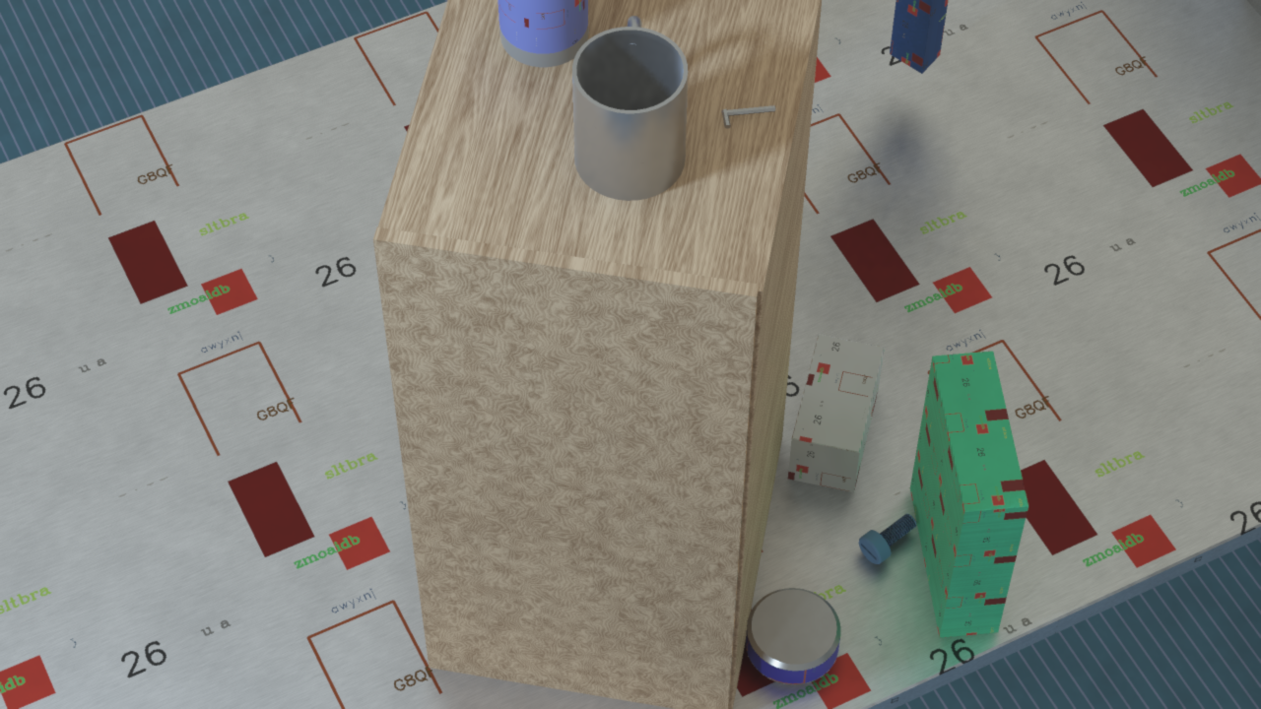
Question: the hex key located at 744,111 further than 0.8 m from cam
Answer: yes

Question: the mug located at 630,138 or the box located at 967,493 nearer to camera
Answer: the mug

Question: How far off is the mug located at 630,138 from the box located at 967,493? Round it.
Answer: 0.6 m

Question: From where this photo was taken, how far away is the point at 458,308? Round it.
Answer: 1.9 m

